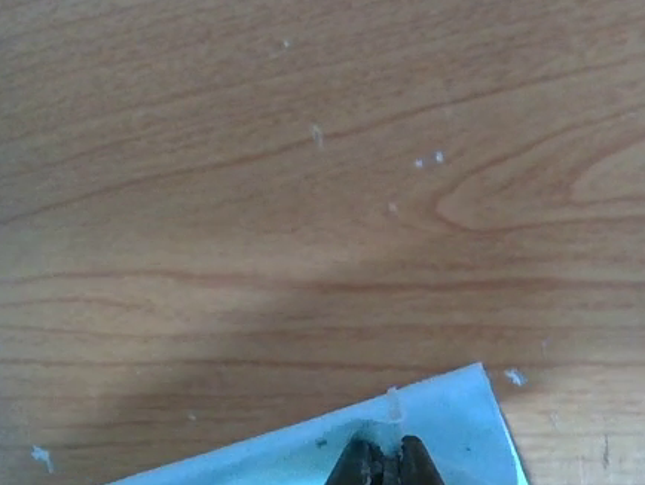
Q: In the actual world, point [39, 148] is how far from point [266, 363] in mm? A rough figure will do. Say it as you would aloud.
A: Seventy-one millimetres.
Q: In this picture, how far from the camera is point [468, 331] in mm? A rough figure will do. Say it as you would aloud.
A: One hundred eighteen millimetres.
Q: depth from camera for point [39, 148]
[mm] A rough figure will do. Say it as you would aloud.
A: One hundred thirty-seven millimetres.
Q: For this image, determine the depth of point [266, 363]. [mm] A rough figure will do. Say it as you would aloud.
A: One hundred thirty millimetres.
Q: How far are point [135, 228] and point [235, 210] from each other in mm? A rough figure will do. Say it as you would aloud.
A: Twenty-four millimetres.
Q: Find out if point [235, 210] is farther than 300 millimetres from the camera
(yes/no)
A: No.
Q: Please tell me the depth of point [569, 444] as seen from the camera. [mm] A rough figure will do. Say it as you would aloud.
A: One hundred sixteen millimetres.
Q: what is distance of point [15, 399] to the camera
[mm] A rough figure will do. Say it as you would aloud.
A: One hundred forty-seven millimetres.
